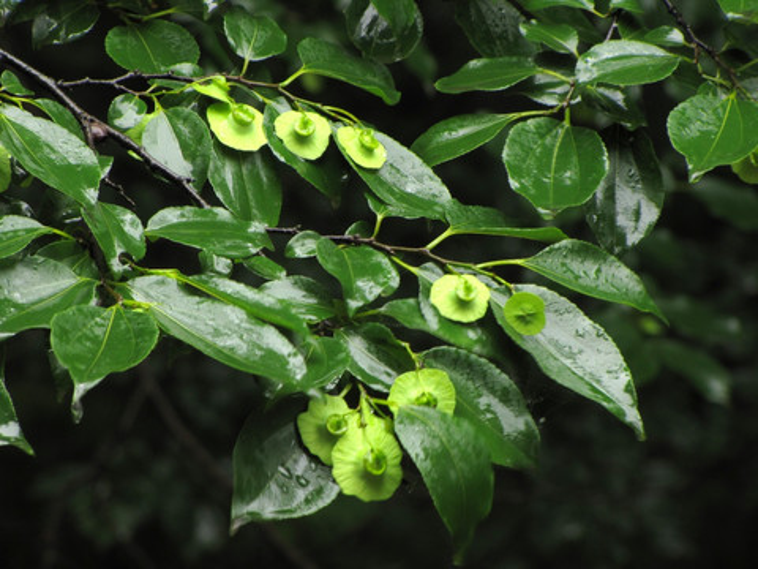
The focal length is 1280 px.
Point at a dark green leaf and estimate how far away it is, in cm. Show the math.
Pixel: (218, 329)
Opposite edges: (128, 283), (303, 373)
Apparent span = sqrt((303 - 128)^2 + (373 - 283)^2) = 197 px
Physical span ≈ 6.2 cm
Distance = focal length * physical span / apparent span = 1280 * 6.2 / 197 = 40.3 cm
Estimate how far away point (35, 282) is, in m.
0.41
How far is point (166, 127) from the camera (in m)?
0.49
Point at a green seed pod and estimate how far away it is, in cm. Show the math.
Pixel: (368, 462)
Opposite edges: (368, 500), (370, 418)
Apparent span = sqrt((370 - 368)^2 + (500 - 418)^2) = 82 px
Physical span ≈ 2.8 cm
Distance = focal length * physical span / apparent span = 1280 * 2.8 / 82 = 43.7 cm
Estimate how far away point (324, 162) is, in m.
0.50
